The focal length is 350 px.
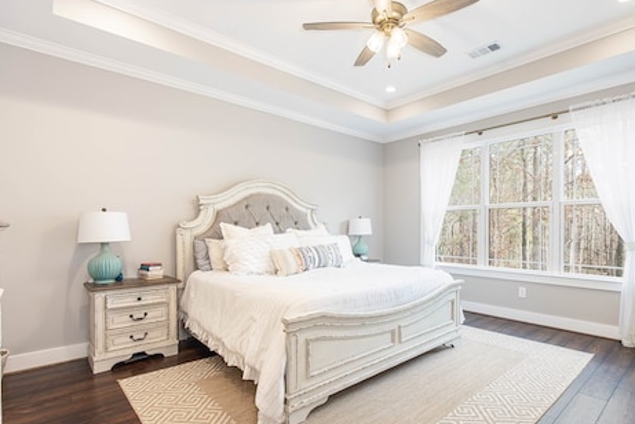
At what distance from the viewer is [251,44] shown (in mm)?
3512

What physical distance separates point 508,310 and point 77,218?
15.0 ft

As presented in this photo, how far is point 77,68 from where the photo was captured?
132 inches

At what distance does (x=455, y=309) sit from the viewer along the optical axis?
3.20 m

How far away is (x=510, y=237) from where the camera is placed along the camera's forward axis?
4.18 meters

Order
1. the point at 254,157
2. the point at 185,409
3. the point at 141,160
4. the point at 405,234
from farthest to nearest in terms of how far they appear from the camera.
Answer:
the point at 405,234 → the point at 254,157 → the point at 141,160 → the point at 185,409

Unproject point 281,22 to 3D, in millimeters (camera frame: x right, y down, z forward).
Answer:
(-273, -1569, 3107)

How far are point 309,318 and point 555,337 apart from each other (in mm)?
2823

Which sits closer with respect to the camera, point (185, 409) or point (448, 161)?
point (185, 409)

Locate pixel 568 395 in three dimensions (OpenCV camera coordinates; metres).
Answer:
(1.74, 1.27, 2.20)

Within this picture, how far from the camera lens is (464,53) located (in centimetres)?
342

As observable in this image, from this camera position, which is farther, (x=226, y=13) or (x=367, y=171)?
(x=367, y=171)

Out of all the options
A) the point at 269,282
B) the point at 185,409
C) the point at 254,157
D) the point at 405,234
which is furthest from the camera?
the point at 405,234

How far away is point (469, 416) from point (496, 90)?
3207 mm

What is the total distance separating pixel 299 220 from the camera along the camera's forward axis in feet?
15.0

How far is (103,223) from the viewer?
9.97 ft

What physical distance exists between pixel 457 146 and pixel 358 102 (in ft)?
4.75

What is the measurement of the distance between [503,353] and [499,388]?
723 mm

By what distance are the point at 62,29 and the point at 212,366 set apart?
2.84m

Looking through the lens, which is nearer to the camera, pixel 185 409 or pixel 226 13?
pixel 185 409

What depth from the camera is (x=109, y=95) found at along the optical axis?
11.4ft

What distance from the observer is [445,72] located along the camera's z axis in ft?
12.7

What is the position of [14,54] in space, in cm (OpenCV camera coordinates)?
(-232, -121, 313)
